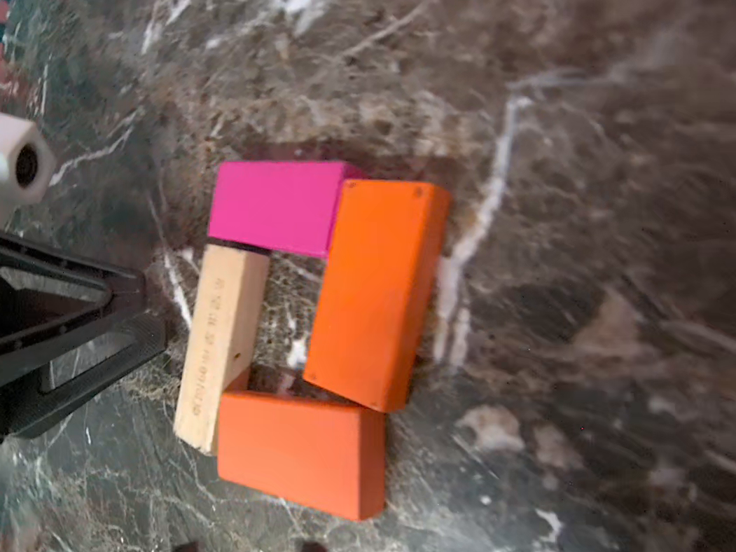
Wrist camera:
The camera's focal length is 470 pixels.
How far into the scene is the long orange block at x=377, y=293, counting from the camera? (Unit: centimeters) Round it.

~14 cm

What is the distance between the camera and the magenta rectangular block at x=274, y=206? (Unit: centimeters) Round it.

~16 cm

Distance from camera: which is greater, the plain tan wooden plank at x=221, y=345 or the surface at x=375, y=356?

The plain tan wooden plank at x=221, y=345

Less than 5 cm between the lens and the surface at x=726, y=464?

Nope

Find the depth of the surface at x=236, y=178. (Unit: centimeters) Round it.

~18 cm

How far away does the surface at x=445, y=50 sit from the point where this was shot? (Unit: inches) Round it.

~6 in

